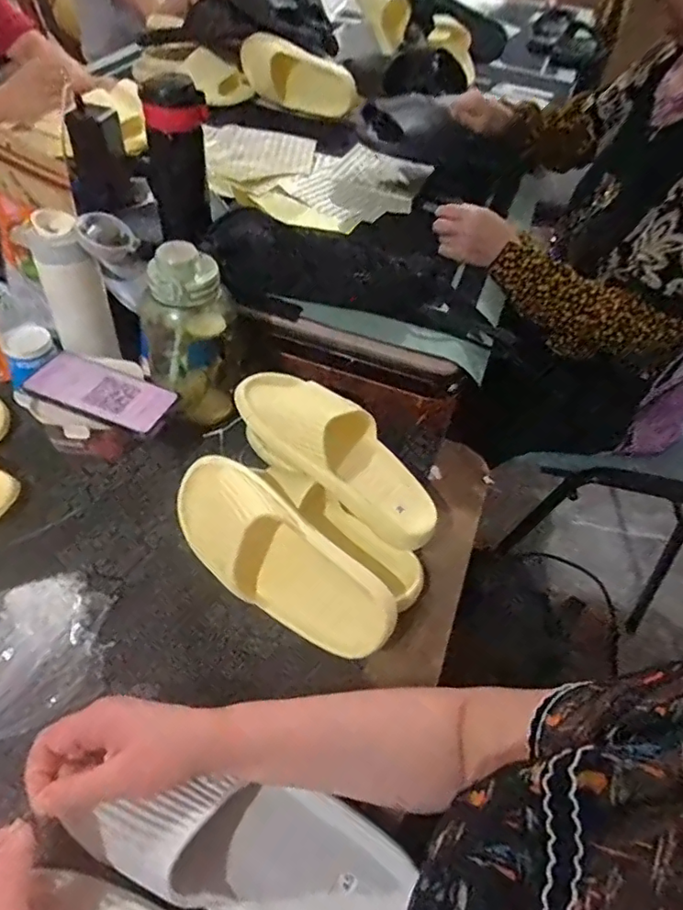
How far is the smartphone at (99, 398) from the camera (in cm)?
64.5
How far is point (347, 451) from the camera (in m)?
0.569
